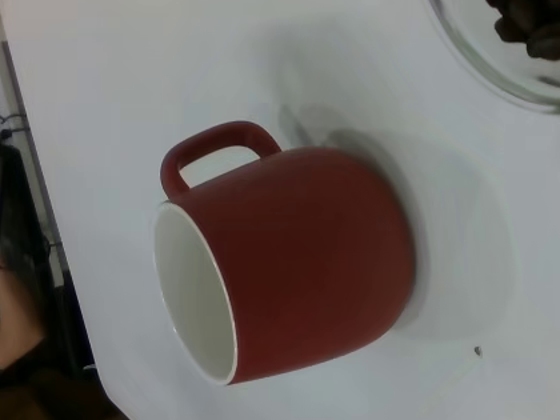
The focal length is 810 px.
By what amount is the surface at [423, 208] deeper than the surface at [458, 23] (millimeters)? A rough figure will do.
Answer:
145 mm
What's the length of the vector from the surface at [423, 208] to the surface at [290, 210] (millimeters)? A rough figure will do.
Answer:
56 mm
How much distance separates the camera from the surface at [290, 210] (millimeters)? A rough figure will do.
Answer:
315 mm
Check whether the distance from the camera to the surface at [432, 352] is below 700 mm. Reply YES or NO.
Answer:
YES
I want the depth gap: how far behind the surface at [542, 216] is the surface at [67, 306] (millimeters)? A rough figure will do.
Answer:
1563 mm
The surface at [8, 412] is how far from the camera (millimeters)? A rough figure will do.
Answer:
2075 mm
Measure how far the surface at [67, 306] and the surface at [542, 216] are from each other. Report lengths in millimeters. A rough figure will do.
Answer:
1674 mm
